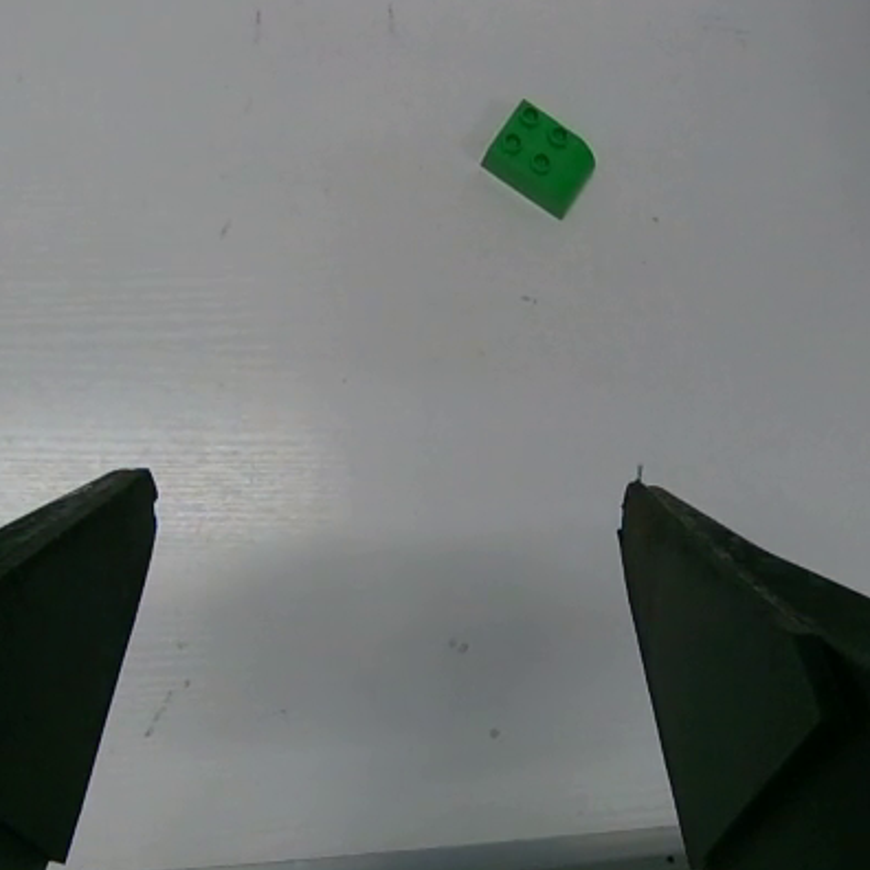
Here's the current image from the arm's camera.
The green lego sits 28.4 cm from the gripper's fingertips.
